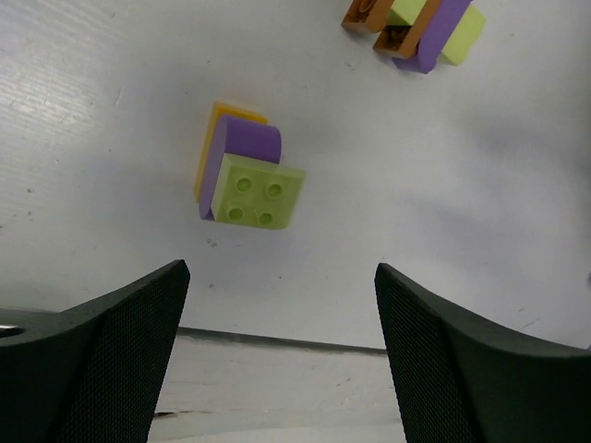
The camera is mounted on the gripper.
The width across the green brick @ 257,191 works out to 4.3 centimeters.
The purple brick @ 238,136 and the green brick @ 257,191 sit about 3.2 centimeters from each other.
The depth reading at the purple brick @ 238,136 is 18.9 centimeters.
